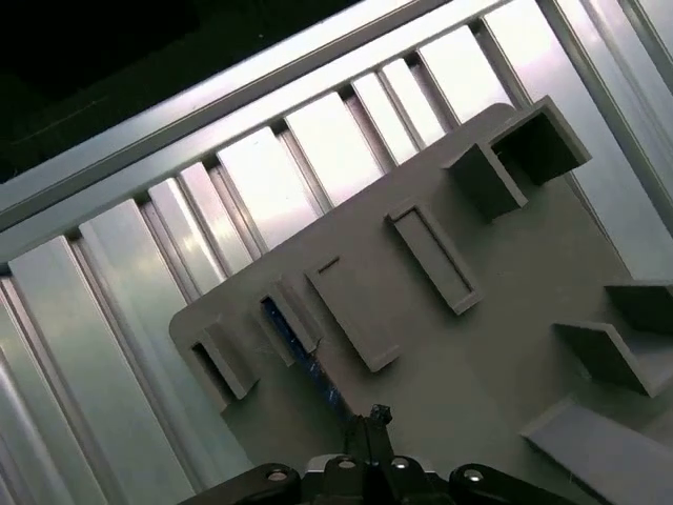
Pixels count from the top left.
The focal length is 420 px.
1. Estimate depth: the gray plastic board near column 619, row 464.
5.9 in.
